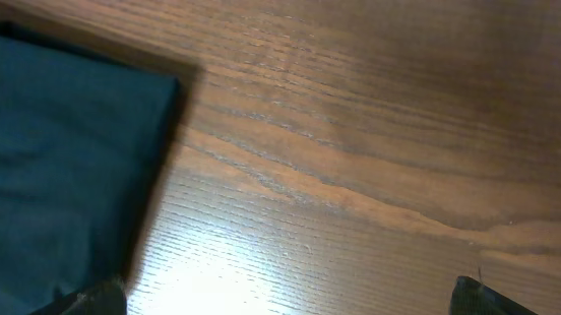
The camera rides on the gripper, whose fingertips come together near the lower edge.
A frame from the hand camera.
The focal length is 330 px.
Looking through the wrist camera, the vertical separation between the gripper's forward line and the black fabric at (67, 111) is 1.9cm up.
The left/right gap between the gripper fingers and the black fabric measures 16.1cm to the left.
